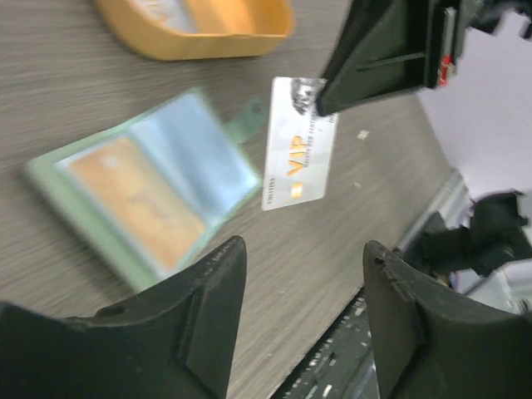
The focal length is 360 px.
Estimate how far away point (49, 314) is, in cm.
19.2
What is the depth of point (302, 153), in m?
0.233
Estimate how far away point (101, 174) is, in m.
0.214
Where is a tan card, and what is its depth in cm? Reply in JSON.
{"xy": [124, 182], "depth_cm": 22.4}
